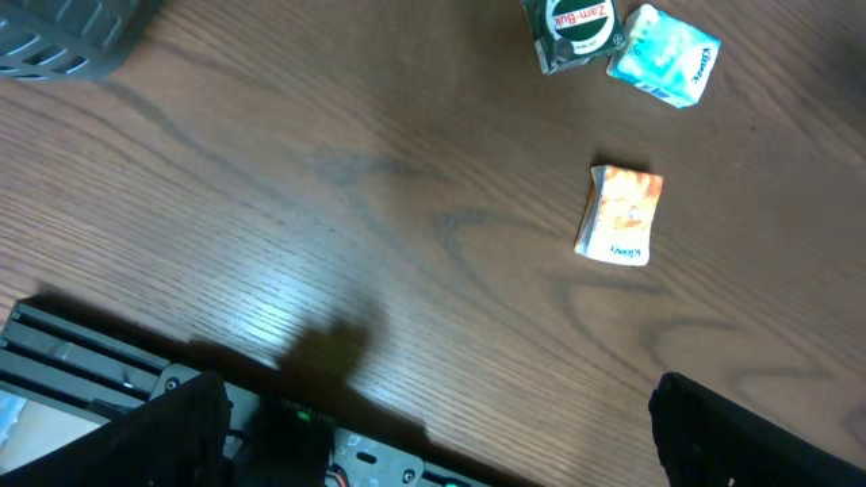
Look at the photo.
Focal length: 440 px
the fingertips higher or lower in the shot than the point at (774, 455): Higher.
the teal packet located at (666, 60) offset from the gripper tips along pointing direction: 29.6 cm.
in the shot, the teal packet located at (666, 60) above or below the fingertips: Above.
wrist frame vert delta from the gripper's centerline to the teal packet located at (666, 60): Up 5.2 cm.
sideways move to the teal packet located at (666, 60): Right 17.8 cm.
